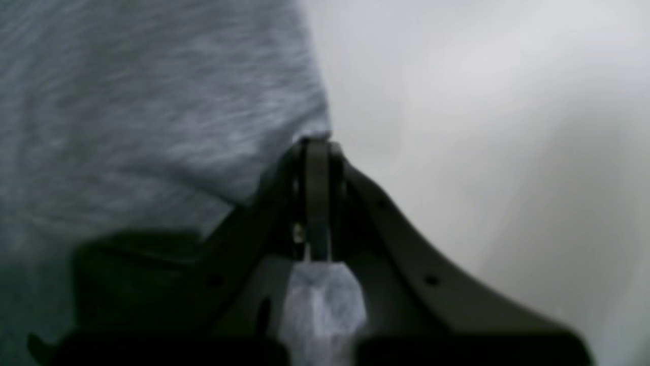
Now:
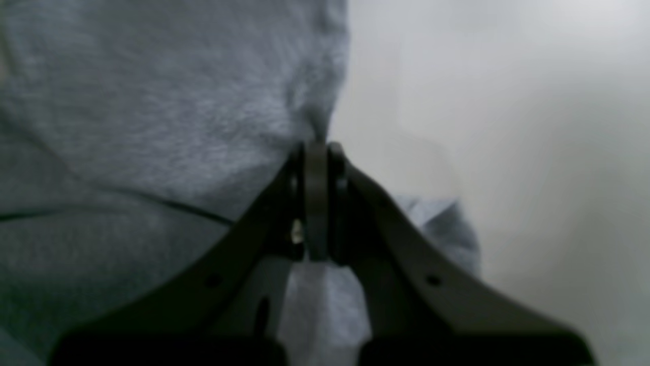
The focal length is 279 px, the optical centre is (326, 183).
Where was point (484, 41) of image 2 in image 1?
[441, 85]
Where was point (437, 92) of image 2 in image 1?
[384, 132]
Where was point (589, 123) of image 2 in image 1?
[520, 185]
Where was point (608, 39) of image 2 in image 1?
[551, 106]
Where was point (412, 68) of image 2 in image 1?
[360, 100]
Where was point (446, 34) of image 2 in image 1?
[403, 69]
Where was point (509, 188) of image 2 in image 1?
[439, 241]
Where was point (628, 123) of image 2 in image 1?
[551, 189]
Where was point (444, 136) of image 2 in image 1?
[384, 182]
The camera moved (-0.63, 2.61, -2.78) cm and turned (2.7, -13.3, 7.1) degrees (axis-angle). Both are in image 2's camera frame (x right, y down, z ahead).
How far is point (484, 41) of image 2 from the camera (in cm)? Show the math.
In image 1: (441, 85)
Lens distortion: small
With the camera's turn undone = (441, 85) rotated by (-2.7, 13.3, -7.1) degrees = (509, 69)
Parallax in y = 69 - 41 = 28 px
Pixels from centre = 69 - 183 = -114 px
Depth = (focal length * move down - pixels from centre * move ahead) / parallax = (279 * 2.61 - (-114) * (-2.78)) / 28 = (728.19 - 316.92) / 28 = 411.27 / 28 = 14.7 cm
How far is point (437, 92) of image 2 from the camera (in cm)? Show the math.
In image 1: (384, 132)
Lens distortion: small
With the camera's turn undone = (384, 132) rotated by (-2.7, 13.3, -7.1) degrees = (449, 131)
Parallax in y = 131 - 92 = 39 px
Pixels from centre = 131 - 183 = -52 px
Depth = (focal length * move down - pixels from centre * move ahead) / parallax = (279 * 2.61 - (-52) * (-2.78)) / 39 = (728.19 - 144.56) / 39 = 583.63 / 39 = 15.0 cm
